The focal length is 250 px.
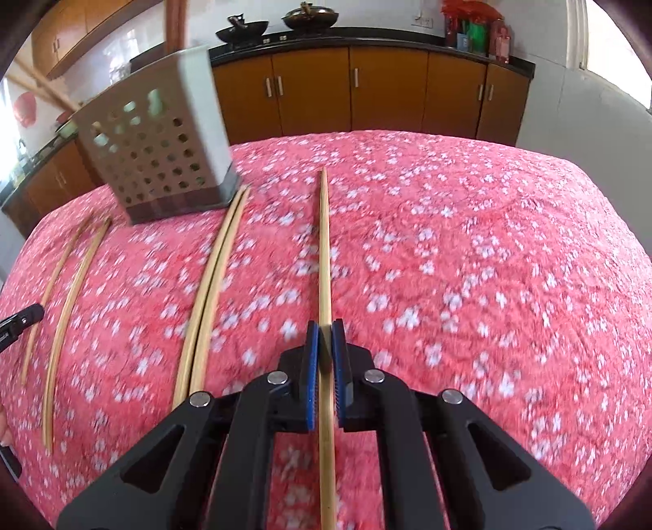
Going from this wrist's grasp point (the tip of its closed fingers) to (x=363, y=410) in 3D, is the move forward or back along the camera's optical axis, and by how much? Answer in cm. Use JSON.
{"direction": "back", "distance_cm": 6.1}

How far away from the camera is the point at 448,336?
123 millimetres

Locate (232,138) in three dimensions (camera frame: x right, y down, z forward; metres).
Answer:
(-0.530, -0.717, 1.234)

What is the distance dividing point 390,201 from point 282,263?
105mm

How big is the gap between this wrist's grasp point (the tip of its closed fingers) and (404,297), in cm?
5.0

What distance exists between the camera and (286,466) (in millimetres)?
88

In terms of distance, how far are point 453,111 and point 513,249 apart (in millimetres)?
1434

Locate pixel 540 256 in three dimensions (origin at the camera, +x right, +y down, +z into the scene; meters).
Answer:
(0.179, -0.007, 0.152)

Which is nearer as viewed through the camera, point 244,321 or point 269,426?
point 269,426

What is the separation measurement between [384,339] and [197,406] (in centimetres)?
9.7

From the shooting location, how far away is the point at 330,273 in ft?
0.51

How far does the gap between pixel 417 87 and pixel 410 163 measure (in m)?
1.23

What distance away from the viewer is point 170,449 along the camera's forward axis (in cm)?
4.7

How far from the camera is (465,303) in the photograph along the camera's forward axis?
13.4 centimetres

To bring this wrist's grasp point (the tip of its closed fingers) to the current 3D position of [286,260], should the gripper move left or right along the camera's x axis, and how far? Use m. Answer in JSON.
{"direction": "left", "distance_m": 0.027}

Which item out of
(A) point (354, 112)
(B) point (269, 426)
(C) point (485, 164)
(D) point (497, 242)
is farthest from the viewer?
(A) point (354, 112)

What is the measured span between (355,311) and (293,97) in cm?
131.1

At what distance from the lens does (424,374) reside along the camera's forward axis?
0.366 feet

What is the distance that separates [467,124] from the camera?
1180mm

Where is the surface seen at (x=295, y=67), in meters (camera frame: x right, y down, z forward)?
(-0.149, -0.973, 0.957)

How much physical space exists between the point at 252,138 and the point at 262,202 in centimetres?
128.2

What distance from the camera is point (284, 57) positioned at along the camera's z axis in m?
0.91

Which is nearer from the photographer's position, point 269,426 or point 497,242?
point 269,426

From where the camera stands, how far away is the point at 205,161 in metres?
0.17

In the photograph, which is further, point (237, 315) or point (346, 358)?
point (237, 315)

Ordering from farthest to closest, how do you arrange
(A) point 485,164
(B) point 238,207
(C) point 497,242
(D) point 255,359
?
(A) point 485,164 → (B) point 238,207 → (C) point 497,242 → (D) point 255,359

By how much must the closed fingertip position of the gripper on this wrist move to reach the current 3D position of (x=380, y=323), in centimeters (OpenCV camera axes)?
(2.9, -0.5, 0.4)
